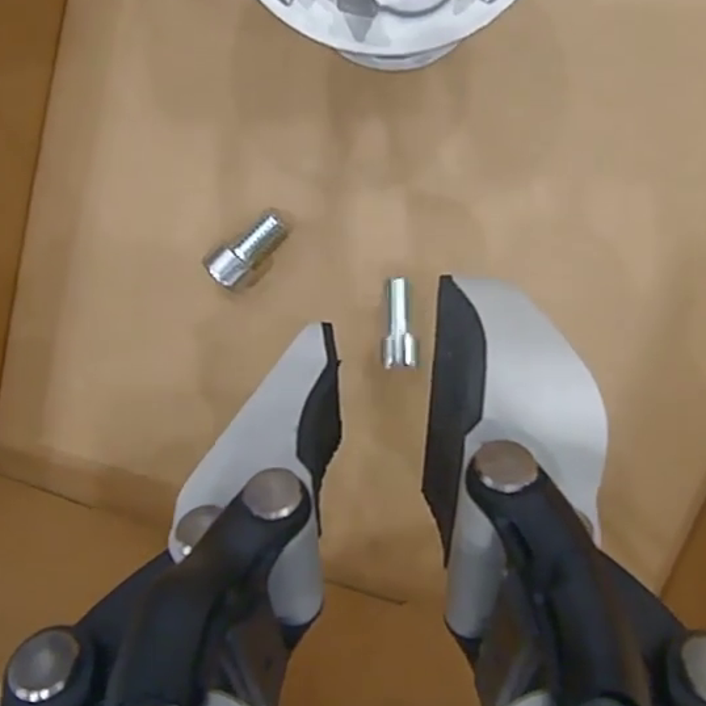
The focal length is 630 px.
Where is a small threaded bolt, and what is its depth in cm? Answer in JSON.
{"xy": [235, 267], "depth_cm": 16.4}
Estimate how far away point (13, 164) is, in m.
0.157
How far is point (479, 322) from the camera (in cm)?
10.8
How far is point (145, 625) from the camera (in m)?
0.068
